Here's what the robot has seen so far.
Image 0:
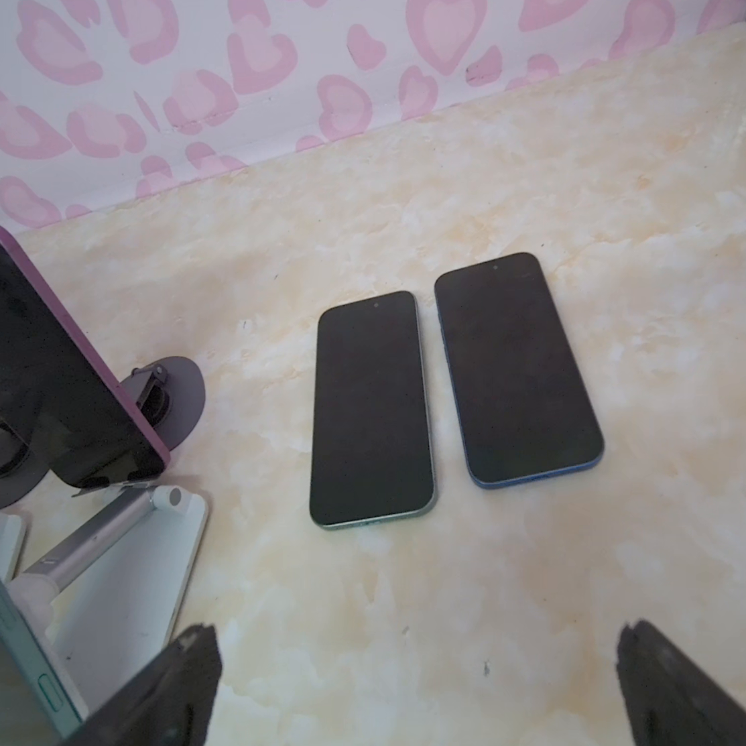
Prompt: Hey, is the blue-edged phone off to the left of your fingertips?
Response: no

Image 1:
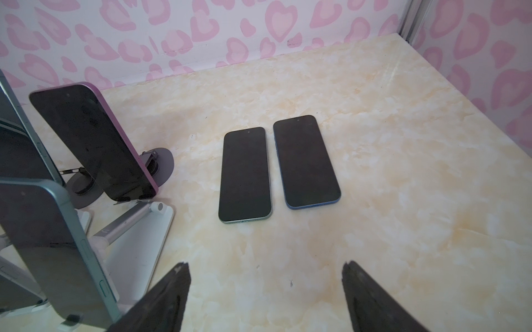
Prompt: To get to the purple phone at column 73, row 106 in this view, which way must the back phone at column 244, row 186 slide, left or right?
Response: left

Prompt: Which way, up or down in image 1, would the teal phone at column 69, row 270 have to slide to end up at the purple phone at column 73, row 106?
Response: up

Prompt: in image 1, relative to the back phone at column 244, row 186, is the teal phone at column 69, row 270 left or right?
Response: left

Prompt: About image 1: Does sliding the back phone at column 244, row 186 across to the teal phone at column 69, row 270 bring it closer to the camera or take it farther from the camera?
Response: closer

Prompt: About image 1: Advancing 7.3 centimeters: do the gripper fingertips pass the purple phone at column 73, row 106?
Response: no

